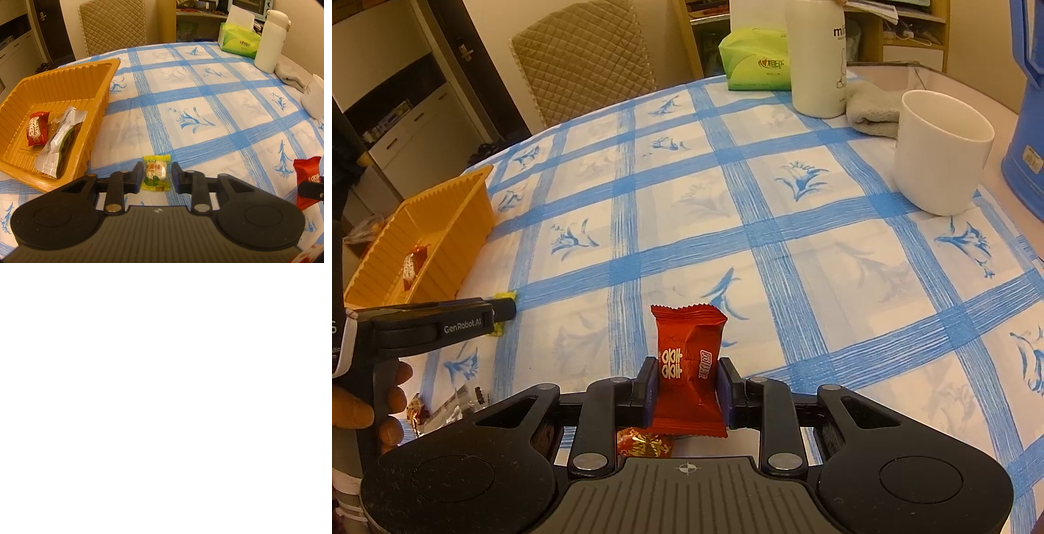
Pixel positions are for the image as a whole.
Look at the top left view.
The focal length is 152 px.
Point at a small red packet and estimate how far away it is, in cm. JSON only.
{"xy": [37, 129], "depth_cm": 18.2}
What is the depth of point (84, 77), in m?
0.232
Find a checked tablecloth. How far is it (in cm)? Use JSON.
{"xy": [203, 97], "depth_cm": 25.3}
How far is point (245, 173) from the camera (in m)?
0.163
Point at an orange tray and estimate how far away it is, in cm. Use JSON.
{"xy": [113, 62], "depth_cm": 21.3}
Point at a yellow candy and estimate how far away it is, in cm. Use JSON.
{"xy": [155, 171], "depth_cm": 14.3}
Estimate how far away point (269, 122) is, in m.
0.212
